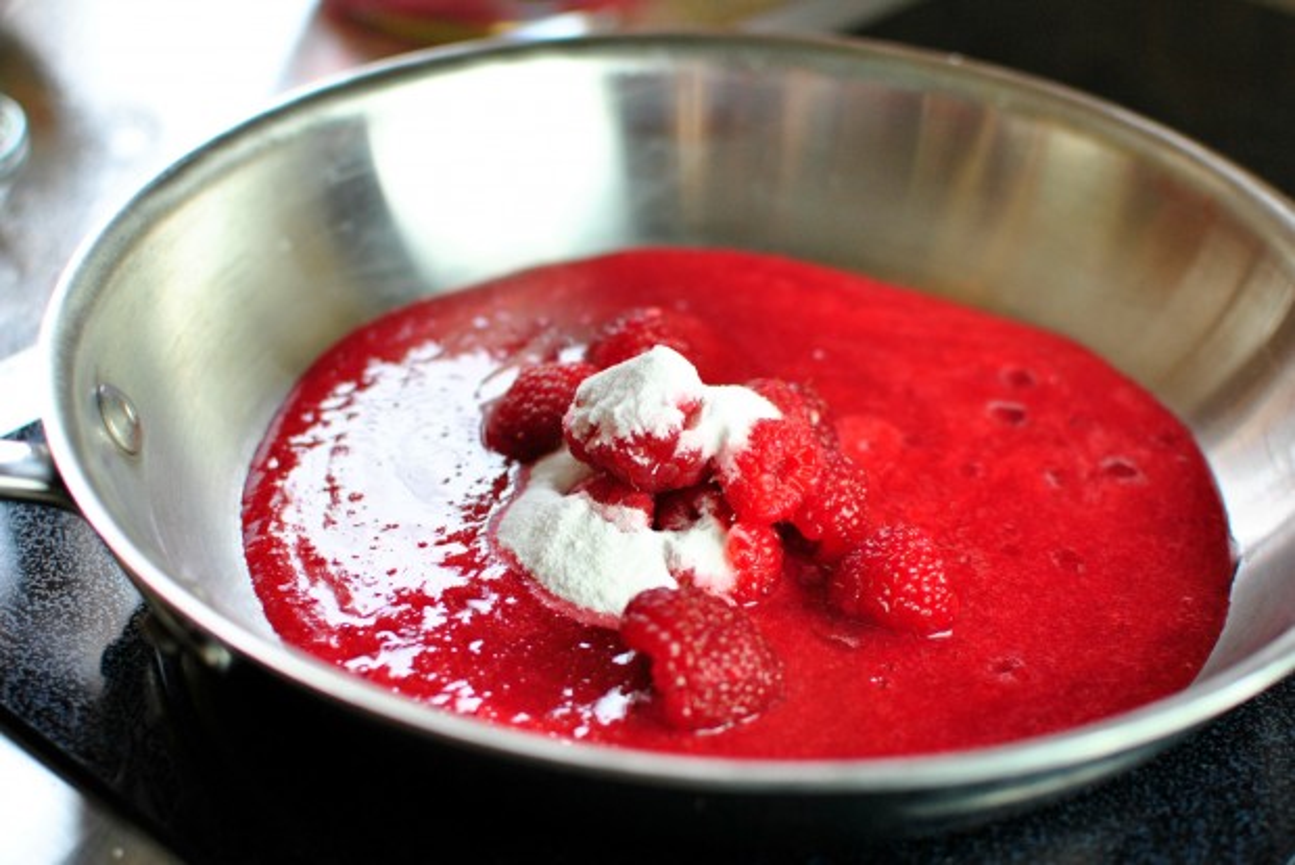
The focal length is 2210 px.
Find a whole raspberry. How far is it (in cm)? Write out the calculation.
Pixel: (702, 657)
Edges: (633, 598), (765, 709)
Span in pixels = sqrt((765 - 633)^2 + (709 - 598)^2) = 172 px
Physical span ≈ 2.3 cm
Depth = focal length * physical span / span in pixels = 2210 * 2.3 / 172 = 29.6 cm
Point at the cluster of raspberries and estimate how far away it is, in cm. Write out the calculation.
Pixel: (736, 496)
Edges: (527, 366), (932, 634)
Span in pixels = sqrt((932 - 527)^2 + (634 - 366)^2) = 486 px
Physical span ≈ 7.1 cm
Depth = focal length * physical span / span in pixels = 2210 * 7.1 / 486 = 32.3 cm
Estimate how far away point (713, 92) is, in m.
0.43
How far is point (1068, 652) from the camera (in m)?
0.33
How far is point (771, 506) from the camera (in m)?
0.32
